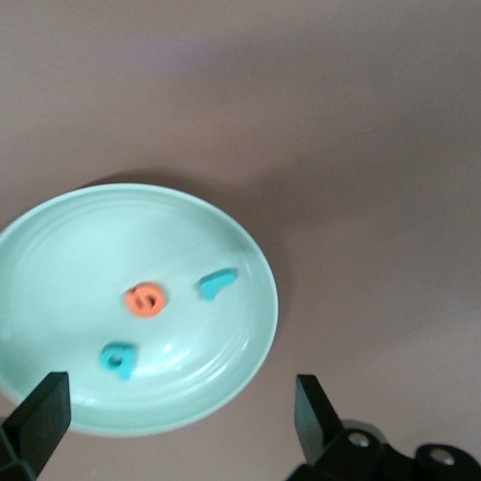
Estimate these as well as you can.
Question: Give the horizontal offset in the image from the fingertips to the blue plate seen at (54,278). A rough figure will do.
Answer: left 0.09 meters

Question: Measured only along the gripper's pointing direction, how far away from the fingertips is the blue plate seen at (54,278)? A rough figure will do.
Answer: around 0.10 meters

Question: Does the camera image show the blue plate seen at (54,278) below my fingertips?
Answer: no

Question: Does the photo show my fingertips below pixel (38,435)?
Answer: no

